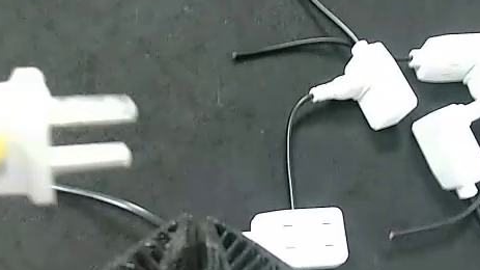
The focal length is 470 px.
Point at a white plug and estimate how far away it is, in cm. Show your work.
Pixel: (372, 80)
Endpoints: (344, 68), (398, 122)
Apparent size = √((398 − 344)² + (122 − 68)²) = 76 px
Physical size ≈ 5.0 cm
Distance = focal length × physical size / apparent size = 470 × 5.0 / 76 = 30.9 cm
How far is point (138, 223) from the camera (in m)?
0.262
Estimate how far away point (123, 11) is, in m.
0.311
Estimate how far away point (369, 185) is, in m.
0.300
